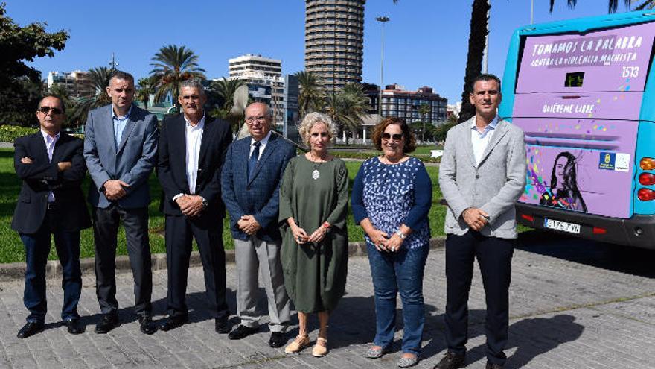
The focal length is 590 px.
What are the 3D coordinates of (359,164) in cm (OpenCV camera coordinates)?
(150, -96, 2800)

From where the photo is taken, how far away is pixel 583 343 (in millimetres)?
4859

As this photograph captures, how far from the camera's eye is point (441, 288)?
6629 mm

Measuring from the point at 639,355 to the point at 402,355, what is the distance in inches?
74.1

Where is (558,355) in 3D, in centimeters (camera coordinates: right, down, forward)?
(179, 132, 455)

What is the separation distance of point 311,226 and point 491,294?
136cm

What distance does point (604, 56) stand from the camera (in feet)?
23.7

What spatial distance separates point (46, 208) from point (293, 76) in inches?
355

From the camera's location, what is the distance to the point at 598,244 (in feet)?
31.9

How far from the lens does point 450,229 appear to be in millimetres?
4156

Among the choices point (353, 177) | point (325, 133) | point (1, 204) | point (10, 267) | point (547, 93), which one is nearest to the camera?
point (325, 133)

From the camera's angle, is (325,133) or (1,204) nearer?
(325,133)

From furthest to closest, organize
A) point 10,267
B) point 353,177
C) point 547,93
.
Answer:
1. point 353,177
2. point 547,93
3. point 10,267

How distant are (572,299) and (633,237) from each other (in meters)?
1.28

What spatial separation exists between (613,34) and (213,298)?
5.68 m

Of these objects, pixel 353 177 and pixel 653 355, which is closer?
pixel 653 355

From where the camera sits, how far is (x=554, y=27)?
7.86 m

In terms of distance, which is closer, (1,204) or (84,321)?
(84,321)

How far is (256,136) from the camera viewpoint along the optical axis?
185 inches

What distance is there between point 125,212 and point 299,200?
5.15ft

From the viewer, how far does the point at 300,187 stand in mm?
4359

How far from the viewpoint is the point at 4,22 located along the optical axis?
81.7 feet

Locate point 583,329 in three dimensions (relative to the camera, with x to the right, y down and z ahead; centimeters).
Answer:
(228, 129, 523)
